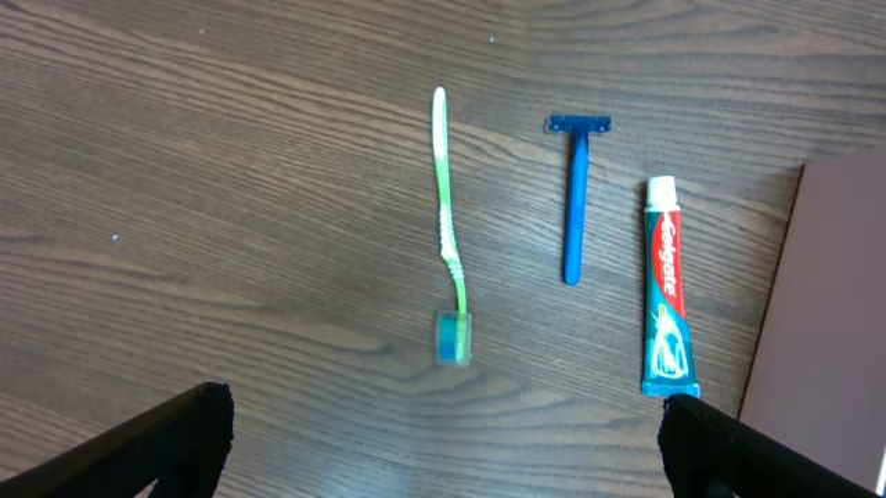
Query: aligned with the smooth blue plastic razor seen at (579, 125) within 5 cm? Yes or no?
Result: No
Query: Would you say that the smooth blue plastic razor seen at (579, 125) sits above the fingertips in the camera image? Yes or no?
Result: Yes
